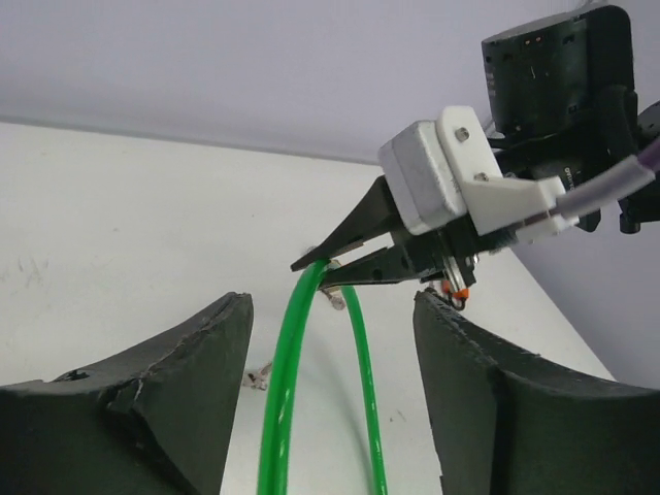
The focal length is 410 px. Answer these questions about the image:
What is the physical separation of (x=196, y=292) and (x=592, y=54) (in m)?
0.403

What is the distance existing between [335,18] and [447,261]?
1.695 ft

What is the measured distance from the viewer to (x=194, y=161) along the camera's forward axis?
59.4 centimetres

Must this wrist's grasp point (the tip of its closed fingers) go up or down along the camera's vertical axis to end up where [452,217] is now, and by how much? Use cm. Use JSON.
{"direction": "up", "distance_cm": 3.1}

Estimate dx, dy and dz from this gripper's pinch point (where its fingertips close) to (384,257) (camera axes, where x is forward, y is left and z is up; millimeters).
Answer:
(84, -31, 15)

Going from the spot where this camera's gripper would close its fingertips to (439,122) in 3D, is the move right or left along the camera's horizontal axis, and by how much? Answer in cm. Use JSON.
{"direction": "right", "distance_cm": 4.2}

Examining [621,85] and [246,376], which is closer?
[621,85]

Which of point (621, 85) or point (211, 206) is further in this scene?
point (211, 206)

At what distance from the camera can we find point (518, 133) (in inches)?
8.92

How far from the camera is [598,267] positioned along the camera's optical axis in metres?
0.770

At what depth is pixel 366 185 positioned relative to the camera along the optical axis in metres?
0.767

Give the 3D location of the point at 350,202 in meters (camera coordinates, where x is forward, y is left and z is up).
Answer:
(0.702, -0.034, 0.085)

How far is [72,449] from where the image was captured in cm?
5.2

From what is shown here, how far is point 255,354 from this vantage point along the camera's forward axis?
0.432m

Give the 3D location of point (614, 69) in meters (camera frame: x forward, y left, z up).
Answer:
(0.201, -0.143, 0.091)

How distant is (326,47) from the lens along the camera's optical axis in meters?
0.621

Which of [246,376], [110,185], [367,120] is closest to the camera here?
[246,376]

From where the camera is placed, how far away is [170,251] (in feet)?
1.547

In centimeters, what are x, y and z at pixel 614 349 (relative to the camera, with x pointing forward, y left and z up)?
(75.1, -53.3, -18.3)

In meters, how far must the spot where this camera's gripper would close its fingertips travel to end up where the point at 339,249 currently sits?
0.116

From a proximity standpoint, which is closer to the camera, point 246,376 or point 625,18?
point 625,18

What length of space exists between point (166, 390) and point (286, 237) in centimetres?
50.5

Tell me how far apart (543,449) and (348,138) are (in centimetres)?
77.5

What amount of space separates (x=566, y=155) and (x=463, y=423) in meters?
0.203

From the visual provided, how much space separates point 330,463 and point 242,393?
109 mm

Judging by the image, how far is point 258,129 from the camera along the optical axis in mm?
686

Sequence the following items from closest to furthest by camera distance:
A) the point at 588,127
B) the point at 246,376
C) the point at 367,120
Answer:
1. the point at 588,127
2. the point at 246,376
3. the point at 367,120
